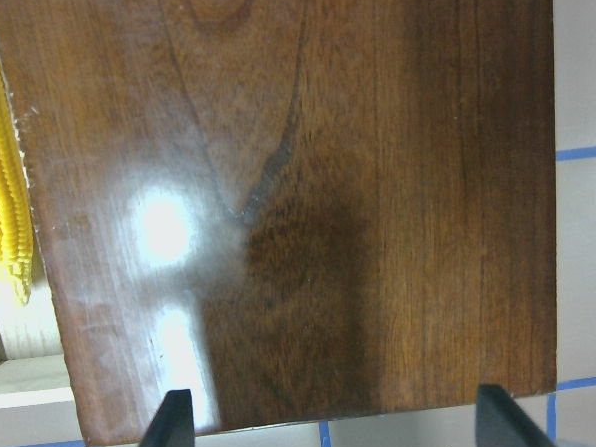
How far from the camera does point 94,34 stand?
21.4cm

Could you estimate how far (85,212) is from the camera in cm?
22.7

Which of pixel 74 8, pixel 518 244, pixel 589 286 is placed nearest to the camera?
pixel 74 8

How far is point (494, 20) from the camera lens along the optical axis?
0.217 meters

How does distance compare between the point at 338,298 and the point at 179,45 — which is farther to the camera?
the point at 338,298

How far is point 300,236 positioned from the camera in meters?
0.231

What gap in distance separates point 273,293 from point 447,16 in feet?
0.511

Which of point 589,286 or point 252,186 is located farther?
point 589,286

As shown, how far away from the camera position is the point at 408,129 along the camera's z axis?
0.733 feet

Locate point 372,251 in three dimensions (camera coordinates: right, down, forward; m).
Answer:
(0.037, 0.014, 0.233)

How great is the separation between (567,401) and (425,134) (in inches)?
16.52

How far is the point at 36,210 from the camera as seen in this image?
0.226 metres

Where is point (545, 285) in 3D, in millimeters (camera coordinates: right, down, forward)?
(126, 32, 237)

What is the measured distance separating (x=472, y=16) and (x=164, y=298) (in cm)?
20.1

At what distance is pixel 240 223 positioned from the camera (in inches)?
9.03

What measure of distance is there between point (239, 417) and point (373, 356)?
0.258ft

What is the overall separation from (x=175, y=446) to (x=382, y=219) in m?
0.145

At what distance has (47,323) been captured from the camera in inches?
17.01

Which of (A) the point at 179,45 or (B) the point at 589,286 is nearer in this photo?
(A) the point at 179,45

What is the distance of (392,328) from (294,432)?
0.298 m

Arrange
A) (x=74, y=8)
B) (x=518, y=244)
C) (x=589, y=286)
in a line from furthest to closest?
(x=589, y=286), (x=518, y=244), (x=74, y=8)

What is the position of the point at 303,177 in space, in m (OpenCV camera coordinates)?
(0.003, -0.022, 0.226)

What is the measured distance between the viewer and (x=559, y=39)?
0.430 meters
